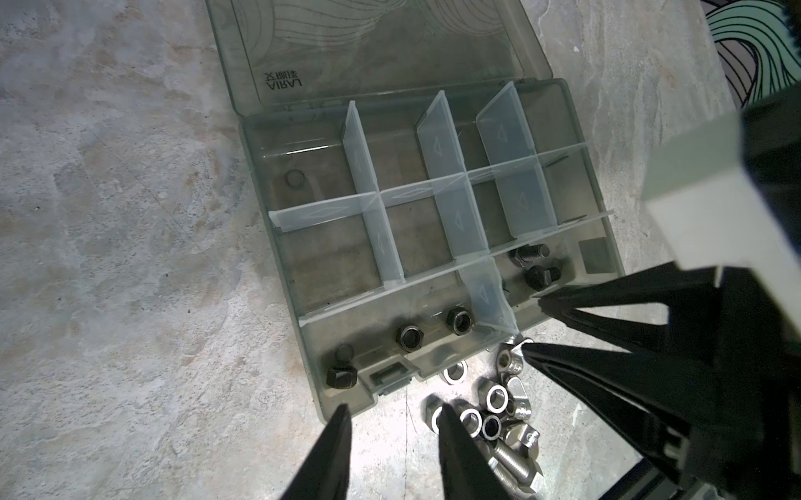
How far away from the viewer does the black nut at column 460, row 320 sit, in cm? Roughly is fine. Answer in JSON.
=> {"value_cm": 26}
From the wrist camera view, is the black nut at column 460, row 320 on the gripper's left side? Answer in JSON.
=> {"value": false}
